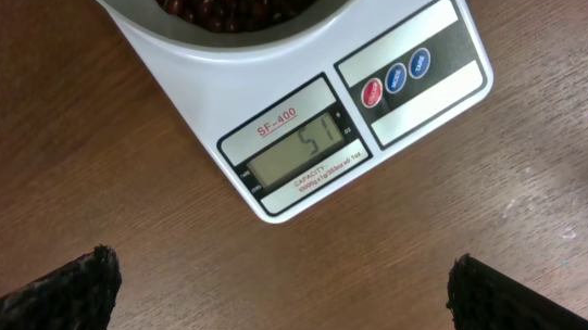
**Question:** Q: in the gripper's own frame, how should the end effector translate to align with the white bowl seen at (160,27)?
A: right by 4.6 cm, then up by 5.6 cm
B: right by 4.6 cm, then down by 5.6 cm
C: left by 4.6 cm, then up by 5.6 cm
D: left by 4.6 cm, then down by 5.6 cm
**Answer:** C

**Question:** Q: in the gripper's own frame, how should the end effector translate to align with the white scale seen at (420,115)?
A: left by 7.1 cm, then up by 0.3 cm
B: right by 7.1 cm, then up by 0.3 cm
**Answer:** B

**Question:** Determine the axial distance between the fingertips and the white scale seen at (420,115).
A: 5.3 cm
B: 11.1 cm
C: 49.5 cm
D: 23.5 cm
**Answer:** B

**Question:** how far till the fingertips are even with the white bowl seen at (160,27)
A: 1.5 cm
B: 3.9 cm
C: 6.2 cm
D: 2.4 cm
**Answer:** C

